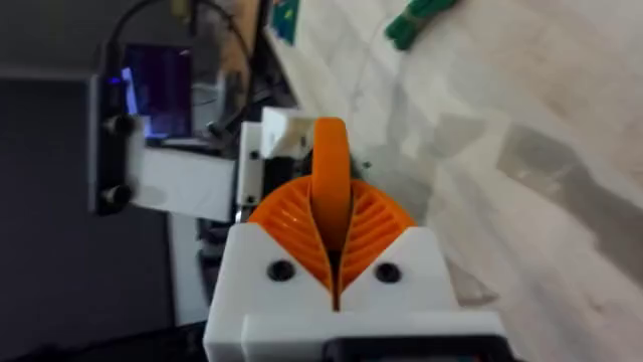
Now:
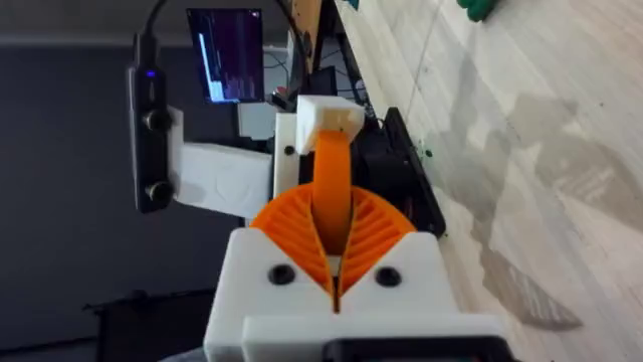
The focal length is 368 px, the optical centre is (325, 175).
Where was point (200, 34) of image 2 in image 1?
[125, 68]
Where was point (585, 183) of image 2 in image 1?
[497, 175]
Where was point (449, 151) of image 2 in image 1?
[386, 161]
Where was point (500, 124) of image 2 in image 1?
[429, 137]
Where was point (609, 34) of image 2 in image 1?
[504, 59]
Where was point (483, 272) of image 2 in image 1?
hidden
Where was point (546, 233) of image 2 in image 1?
[471, 222]
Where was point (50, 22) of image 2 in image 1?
out of view
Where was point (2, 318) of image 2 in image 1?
out of view
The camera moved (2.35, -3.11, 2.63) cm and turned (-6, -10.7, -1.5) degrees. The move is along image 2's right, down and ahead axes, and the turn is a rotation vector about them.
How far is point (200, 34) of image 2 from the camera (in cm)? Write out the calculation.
In image 1: (125, 68)
Lens distortion: small
With the camera's turn undone = (125, 68) rotated by (6, 10.7, 1.5) degrees = (205, 31)
Parallax in x = 205 - 200 = 5 px, too small to triangulate
Depth by eye ≈ 238.4 cm
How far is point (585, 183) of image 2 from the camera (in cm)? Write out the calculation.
In image 1: (497, 175)
Lens distortion: small
With the camera's turn undone = (497, 175) rotated by (6, 10.7, 1.5) degrees = (592, 140)
Parallax in y = 140 - 183 = -43 px
Pixels from centre = 140 - 175 = -35 px
Depth = (focal length * move down - pixels from centre * move ahead) / parallax = (368 * (-3.11) - (-35) * 2.63) / (-43) = (-1144.48 - (-92.05)) / (-43) = -1052.43 / (-43) = 24.5 cm
